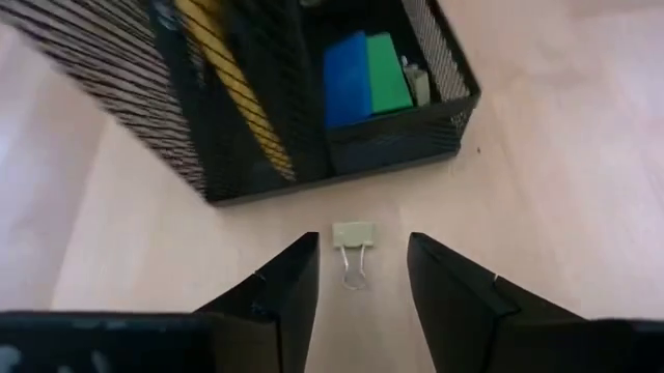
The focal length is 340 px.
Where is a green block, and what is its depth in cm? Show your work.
Position in the image: (390, 94)
Edges: (369, 75), (401, 69)
Size in the image = √((401 - 369)² + (75 - 69)²) = 33 px
Actual size ≈ 1.5 cm
Depth = focal length · actual size / size in the image = 340 · 1.5 / 33 = 15.5 cm
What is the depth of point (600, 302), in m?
0.113
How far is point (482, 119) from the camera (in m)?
0.150
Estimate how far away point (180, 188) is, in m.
0.153
